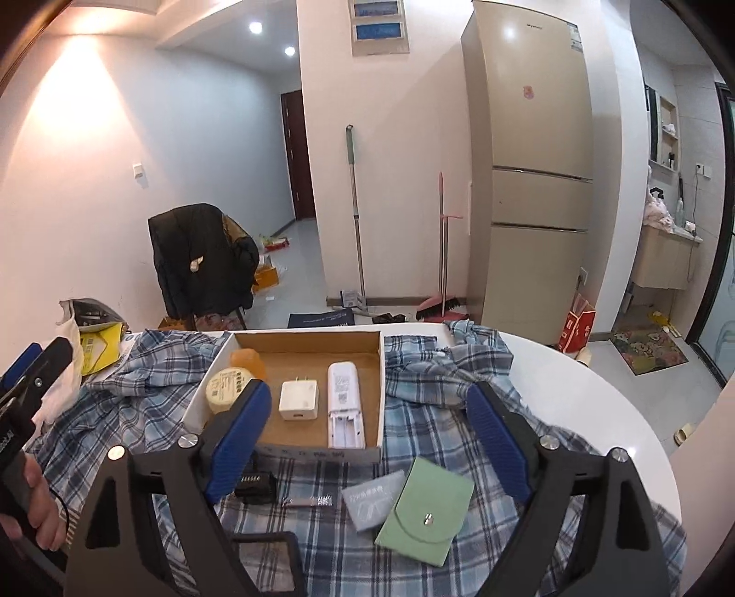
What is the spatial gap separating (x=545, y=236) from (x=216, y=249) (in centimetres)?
163.9

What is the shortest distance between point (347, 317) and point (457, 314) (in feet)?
2.30

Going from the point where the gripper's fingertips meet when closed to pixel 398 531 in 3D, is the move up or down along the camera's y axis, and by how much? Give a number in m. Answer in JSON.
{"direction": "down", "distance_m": 0.153}

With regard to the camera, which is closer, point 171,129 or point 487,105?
point 487,105

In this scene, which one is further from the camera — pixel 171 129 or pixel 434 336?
pixel 171 129

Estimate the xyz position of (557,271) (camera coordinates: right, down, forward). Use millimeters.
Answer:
(931, -173, 1138)

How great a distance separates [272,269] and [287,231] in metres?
1.81

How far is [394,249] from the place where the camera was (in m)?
1.71

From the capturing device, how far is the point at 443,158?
4.545 ft

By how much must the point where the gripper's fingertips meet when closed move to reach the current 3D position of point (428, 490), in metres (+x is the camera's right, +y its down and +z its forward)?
(0.055, 0.130, 0.083)

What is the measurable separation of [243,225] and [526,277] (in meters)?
2.87

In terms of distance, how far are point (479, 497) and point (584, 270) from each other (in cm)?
167.8

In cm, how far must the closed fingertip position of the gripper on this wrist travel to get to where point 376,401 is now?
22.6

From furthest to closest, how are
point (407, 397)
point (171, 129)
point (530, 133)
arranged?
point (171, 129) > point (530, 133) > point (407, 397)

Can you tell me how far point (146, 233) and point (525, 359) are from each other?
89.23 inches

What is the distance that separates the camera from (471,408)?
10.5cm

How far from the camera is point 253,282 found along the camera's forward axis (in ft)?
5.41

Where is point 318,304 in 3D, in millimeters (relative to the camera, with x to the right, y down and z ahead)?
(-350, -14, 2025)

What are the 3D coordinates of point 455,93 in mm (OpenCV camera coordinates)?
(489, -1175, 1175)

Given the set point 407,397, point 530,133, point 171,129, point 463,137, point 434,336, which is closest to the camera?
point 407,397

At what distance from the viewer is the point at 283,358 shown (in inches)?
16.31

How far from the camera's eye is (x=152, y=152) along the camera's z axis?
1.43 metres

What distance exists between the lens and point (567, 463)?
0.06m

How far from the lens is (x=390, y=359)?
1.302 ft

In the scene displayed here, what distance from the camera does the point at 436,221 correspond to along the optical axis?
62.10 inches

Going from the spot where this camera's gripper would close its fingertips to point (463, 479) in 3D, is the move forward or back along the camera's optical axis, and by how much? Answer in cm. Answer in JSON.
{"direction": "forward", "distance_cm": 9.6}

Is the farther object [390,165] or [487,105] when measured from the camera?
[390,165]
